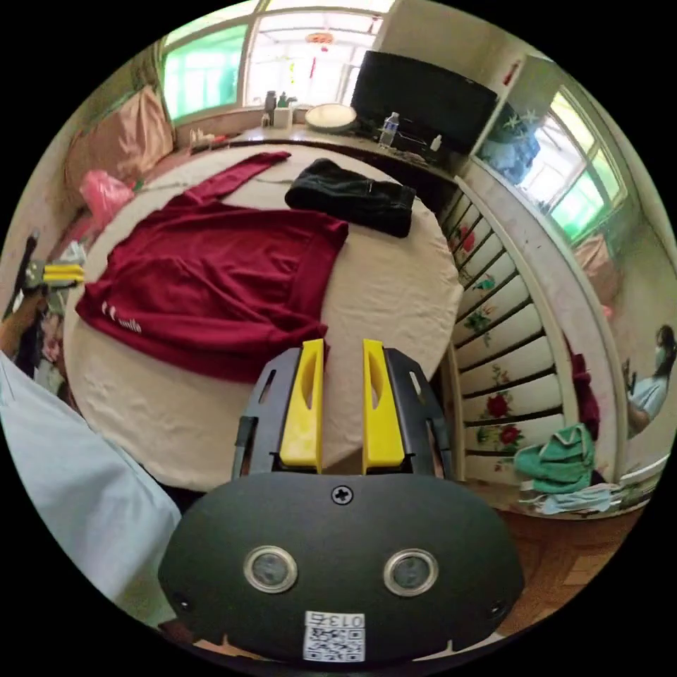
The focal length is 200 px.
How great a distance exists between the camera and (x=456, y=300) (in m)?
0.39

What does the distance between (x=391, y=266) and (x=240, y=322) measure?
314mm

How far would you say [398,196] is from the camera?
442 mm

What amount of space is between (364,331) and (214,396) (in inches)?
9.90

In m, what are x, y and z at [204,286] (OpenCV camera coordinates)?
(-0.237, -0.099, 0.289)

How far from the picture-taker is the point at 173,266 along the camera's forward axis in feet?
0.95

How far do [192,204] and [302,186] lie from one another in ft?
1.04

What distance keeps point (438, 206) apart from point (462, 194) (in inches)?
8.26

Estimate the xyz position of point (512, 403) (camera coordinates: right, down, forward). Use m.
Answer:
(0.590, 0.203, 0.501)

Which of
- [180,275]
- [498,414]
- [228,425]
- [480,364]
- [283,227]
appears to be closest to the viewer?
[228,425]

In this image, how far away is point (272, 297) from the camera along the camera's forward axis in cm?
30.1

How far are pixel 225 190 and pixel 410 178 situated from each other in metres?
0.91

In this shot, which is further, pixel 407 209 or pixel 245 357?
pixel 407 209

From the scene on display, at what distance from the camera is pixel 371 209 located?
402mm

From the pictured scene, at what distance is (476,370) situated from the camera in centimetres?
70.4

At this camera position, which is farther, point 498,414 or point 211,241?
point 498,414

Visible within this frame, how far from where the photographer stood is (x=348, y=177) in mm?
453

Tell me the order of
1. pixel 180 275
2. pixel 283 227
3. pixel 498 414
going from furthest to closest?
pixel 498 414, pixel 283 227, pixel 180 275

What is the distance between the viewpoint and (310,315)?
298 mm

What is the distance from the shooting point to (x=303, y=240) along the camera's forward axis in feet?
1.19

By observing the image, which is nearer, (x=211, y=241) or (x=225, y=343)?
(x=225, y=343)

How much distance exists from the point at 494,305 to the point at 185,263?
3.178 feet

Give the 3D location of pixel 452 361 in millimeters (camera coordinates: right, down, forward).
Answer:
(530, 84, 839)
